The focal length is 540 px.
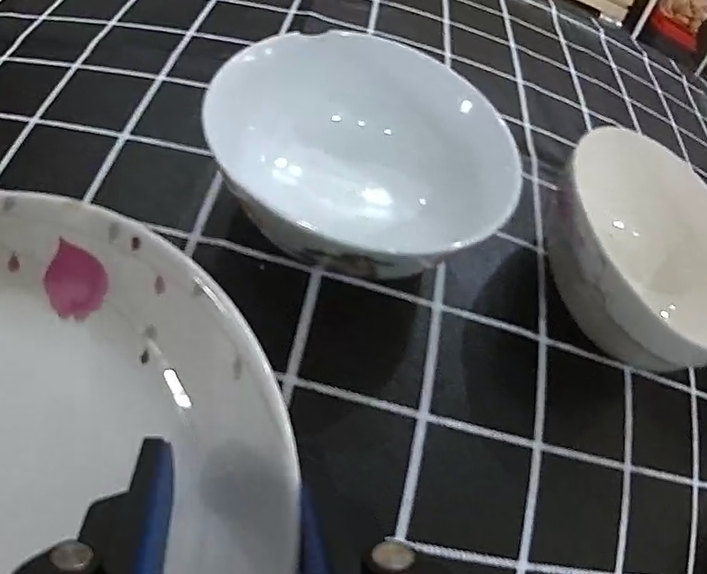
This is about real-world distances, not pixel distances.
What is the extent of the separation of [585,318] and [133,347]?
17.1 centimetres

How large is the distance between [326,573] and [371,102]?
189mm

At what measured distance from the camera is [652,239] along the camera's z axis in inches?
9.63

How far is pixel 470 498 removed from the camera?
0.18 m

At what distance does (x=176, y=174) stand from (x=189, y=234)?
0.03 m

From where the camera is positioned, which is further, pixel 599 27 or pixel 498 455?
pixel 599 27

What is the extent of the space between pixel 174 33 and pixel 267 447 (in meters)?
0.26

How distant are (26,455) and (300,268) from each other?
0.12 meters

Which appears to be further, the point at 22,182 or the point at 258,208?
the point at 22,182

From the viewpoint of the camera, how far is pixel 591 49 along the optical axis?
15.33 inches

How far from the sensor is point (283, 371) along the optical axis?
0.19m

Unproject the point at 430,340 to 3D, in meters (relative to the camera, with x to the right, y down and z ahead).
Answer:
(0.031, 0.021, 0.207)

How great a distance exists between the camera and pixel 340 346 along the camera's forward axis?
0.644 feet

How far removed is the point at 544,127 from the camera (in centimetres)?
30.2

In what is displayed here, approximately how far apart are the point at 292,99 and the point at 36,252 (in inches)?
4.66

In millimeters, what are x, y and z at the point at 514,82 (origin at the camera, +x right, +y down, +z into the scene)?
(111, -131, 320)

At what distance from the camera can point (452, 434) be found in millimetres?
190

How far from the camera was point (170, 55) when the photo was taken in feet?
0.86

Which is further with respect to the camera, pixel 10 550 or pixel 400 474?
pixel 400 474

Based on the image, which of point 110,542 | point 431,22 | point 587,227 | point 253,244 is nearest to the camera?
point 110,542

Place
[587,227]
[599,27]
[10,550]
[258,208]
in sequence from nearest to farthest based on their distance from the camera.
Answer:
1. [10,550]
2. [258,208]
3. [587,227]
4. [599,27]

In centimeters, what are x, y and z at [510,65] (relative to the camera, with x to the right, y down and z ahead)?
(11.3, -14.9, 33.2)

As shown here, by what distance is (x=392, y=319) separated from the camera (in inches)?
8.18
